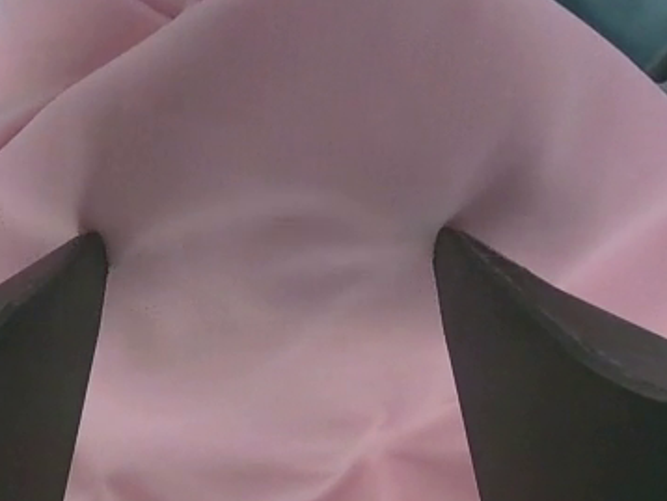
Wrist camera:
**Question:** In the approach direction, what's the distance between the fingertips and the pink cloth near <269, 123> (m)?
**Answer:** 0.010

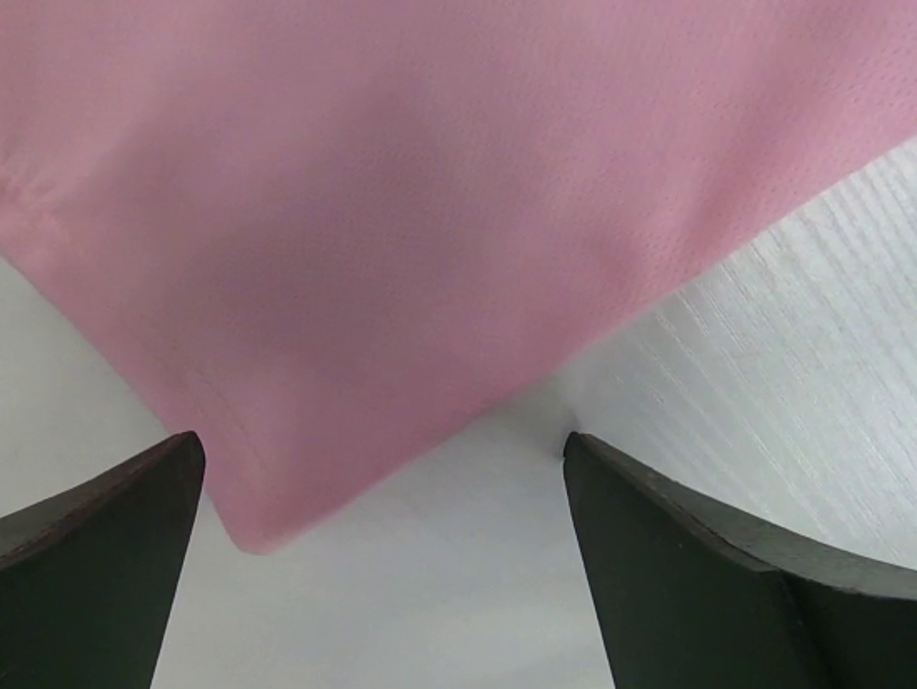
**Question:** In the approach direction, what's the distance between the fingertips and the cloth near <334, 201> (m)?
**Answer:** 0.029

